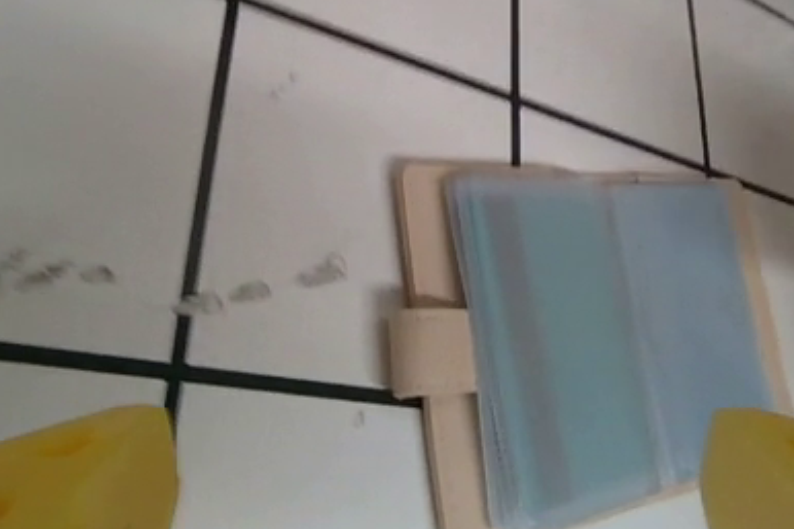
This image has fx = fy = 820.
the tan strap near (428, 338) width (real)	0.02 m
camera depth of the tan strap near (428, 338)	0.21 m
